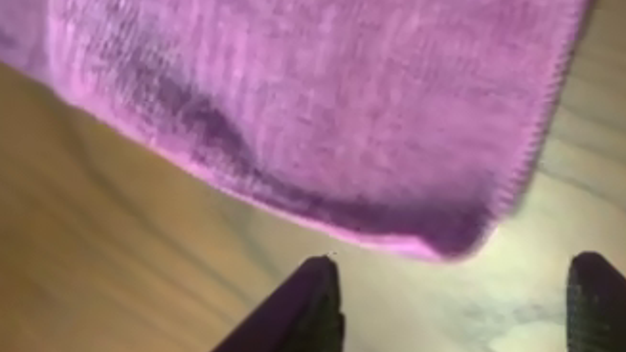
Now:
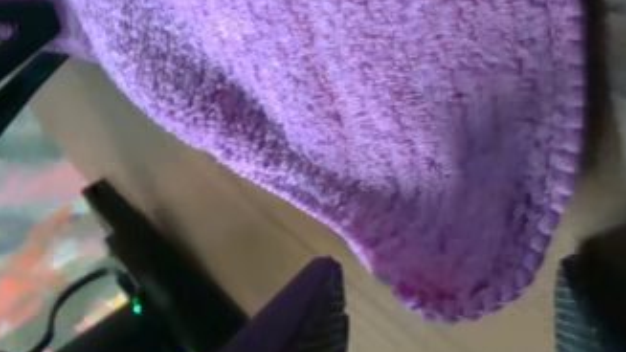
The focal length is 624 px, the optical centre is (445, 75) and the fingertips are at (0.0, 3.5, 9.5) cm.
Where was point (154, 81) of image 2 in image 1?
[136, 89]
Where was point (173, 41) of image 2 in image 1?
[164, 64]
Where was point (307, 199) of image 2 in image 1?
[272, 203]
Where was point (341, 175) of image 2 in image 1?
[309, 190]
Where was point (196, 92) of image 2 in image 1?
[180, 108]
